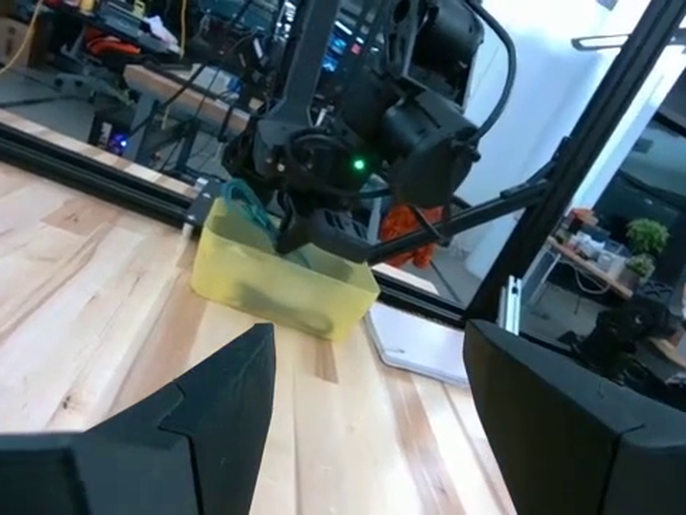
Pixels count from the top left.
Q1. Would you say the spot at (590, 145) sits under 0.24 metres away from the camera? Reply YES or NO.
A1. NO.

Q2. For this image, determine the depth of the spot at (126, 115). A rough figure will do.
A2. About 2.3 metres.

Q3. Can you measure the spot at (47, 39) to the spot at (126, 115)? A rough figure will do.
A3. About 1.9 metres.

